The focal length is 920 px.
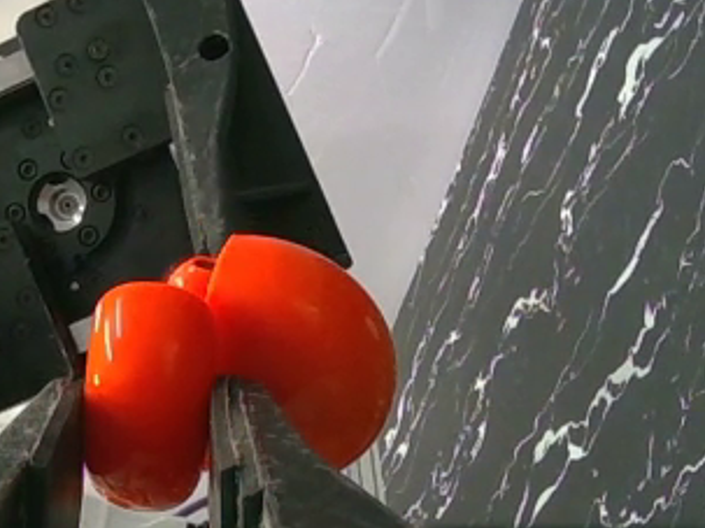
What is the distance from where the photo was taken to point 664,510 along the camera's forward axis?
0.356 m

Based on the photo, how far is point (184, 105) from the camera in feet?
0.688

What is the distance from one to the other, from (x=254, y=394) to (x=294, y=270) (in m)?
0.025

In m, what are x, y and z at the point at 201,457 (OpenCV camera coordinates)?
(-0.023, 0.029, 0.137)

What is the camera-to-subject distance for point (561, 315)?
19.37 inches

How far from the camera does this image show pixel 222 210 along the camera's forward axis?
0.185 metres

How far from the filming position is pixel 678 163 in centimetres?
42.3

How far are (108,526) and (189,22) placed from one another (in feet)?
1.346

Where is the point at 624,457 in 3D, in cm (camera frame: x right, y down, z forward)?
(10.9, 7.9, 39.4)

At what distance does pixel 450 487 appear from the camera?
1.892 feet

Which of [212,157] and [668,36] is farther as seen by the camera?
[668,36]

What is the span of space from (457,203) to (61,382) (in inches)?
24.97

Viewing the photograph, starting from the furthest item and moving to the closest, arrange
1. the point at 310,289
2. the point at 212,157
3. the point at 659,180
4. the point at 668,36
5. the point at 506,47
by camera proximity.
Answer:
the point at 506,47, the point at 668,36, the point at 659,180, the point at 212,157, the point at 310,289

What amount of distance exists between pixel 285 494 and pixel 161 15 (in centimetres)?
16.6

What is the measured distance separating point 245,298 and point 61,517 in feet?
0.157

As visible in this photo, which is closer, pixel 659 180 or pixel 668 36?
pixel 659 180

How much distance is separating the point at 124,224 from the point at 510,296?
0.352 m

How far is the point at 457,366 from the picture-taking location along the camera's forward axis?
63.4cm

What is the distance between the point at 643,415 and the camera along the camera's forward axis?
390 mm

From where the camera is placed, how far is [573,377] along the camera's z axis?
1.508ft

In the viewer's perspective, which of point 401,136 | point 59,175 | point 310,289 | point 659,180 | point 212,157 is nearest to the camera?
point 310,289

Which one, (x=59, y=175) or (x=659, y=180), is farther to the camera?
(x=659, y=180)

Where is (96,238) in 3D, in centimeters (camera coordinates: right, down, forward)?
(-7.4, -0.7, 25.7)
